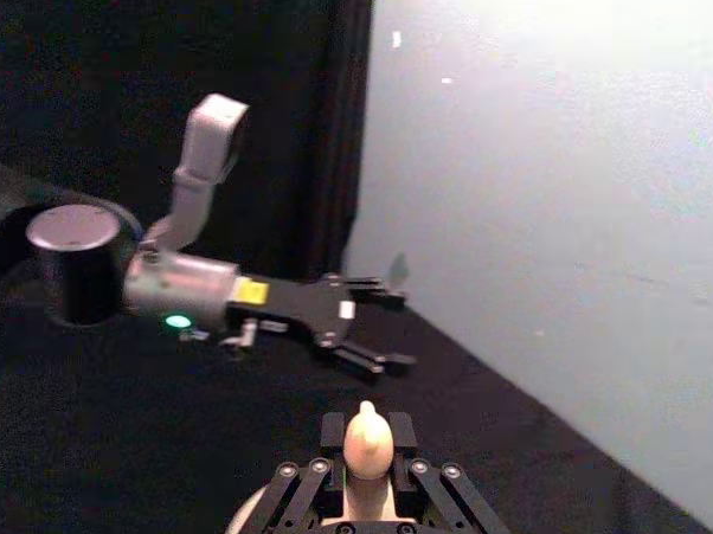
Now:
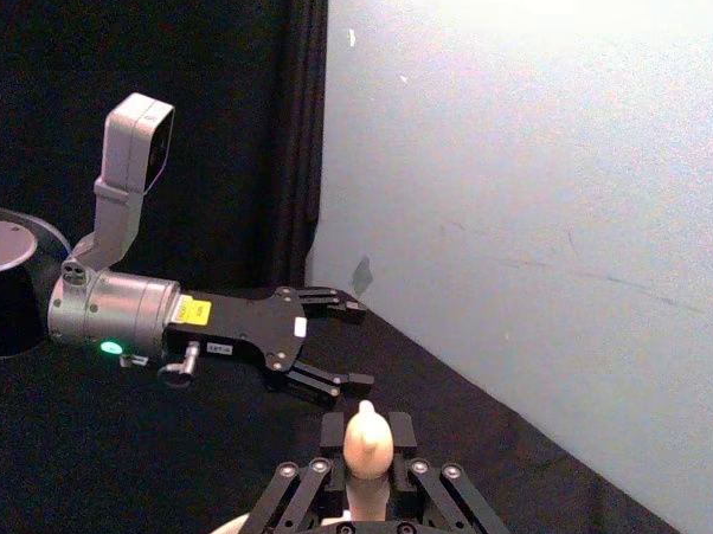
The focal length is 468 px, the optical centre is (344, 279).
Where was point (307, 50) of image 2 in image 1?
[351, 50]
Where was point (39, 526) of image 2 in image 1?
[112, 473]
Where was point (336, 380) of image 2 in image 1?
[379, 359]
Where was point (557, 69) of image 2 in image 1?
[597, 73]
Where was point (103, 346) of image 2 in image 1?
[169, 320]
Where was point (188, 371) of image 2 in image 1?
[246, 344]
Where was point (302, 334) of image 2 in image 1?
[348, 316]
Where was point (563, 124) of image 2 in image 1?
[600, 127]
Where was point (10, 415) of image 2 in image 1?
[80, 379]
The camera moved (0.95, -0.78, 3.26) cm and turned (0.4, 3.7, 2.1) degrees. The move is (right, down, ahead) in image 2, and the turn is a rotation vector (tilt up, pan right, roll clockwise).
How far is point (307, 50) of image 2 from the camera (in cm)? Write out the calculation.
In image 1: (351, 50)
Lens distortion: small
With the camera's turn undone = (351, 50) rotated by (-0.4, -3.7, -2.1) degrees = (312, 54)
Parallax in x = 312 - 307 = 5 px, too small to triangulate
Estimated depth ≈ 89.1 cm
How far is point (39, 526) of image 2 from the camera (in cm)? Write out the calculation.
In image 1: (112, 473)
Lens distortion: small
With the camera's turn undone = (112, 473) rotated by (-0.4, -3.7, -2.1) degrees = (80, 493)
Parallax in x = 80 - 39 = 41 px
Pixels from centre = 80 - 344 = -264 px
Depth = (focal length * move right - pixels from centre * move ahead) / parallax = (468 * 0.95 - (-264) * 3.26) / 41 = (444.6 - (-860.64)) / 41 = 1305.24 / 41 = 31.8 cm
